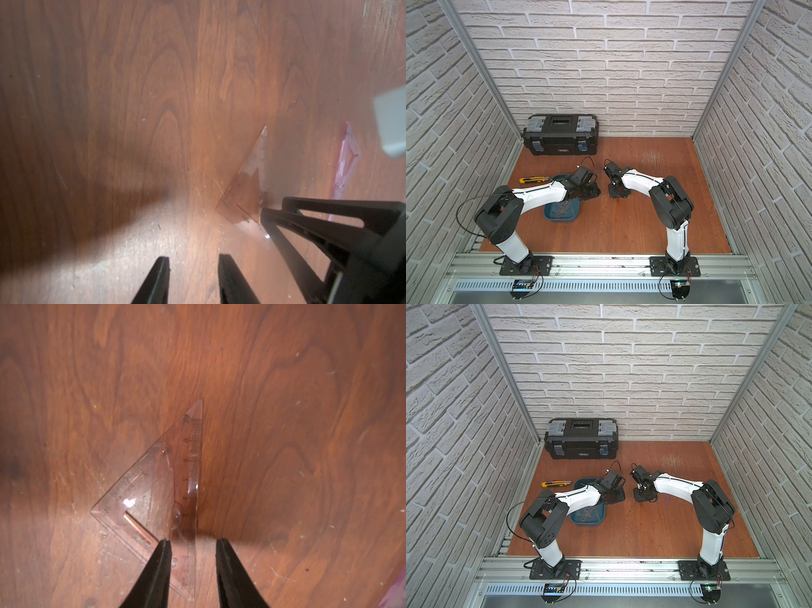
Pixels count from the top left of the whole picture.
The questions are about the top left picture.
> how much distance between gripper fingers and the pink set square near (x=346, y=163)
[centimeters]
25.8
